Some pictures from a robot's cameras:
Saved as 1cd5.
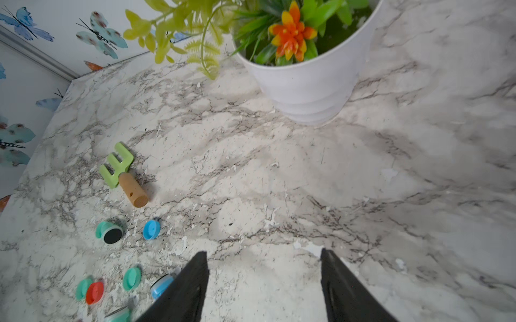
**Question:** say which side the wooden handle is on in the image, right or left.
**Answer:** left

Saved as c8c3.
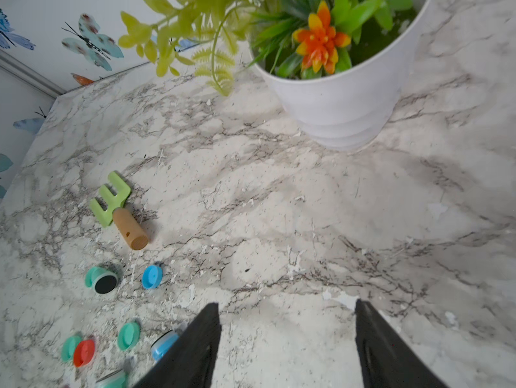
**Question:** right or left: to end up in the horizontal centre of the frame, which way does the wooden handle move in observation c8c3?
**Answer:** right

